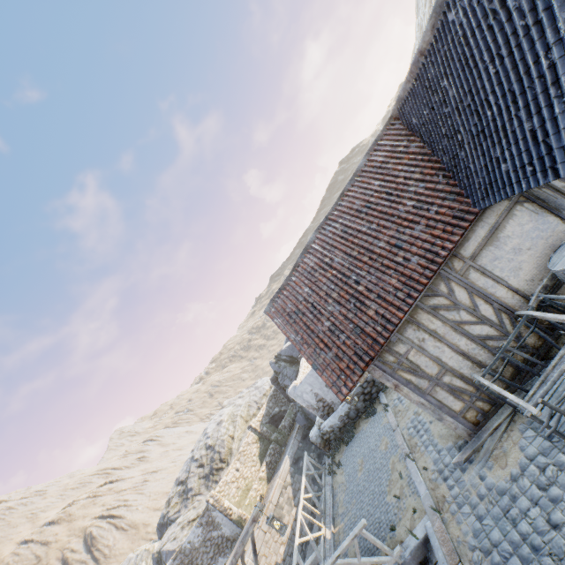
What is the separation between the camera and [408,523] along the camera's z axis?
6824 millimetres

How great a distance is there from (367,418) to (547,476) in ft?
26.1

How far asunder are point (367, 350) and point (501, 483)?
3378 millimetres

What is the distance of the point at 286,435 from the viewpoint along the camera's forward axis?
2377 cm

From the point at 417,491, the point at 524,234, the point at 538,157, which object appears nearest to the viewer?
the point at 538,157

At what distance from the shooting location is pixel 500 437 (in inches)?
235

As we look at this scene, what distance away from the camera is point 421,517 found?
259 inches

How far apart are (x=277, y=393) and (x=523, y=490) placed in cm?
2424

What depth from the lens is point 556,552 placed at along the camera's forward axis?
4090 mm

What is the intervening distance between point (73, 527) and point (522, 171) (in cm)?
7295

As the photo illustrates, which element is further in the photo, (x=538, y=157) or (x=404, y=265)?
(x=404, y=265)

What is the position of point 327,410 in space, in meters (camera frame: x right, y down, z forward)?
(2.20, 6.28, 13.91)

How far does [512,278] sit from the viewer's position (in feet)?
20.6

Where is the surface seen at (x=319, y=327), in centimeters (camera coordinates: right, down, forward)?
(105, 128, 811)

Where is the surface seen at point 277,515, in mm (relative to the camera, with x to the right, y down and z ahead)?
(-292, 14011, 17016)

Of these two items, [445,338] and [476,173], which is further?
[445,338]

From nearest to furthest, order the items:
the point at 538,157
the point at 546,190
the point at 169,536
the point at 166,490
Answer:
the point at 538,157, the point at 546,190, the point at 169,536, the point at 166,490

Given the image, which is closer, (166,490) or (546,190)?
(546,190)

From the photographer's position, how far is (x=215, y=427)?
31.4 metres

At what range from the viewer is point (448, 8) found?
17.0ft

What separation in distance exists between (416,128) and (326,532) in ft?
43.3

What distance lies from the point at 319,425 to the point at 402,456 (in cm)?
614

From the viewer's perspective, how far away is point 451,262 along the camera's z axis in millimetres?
6457
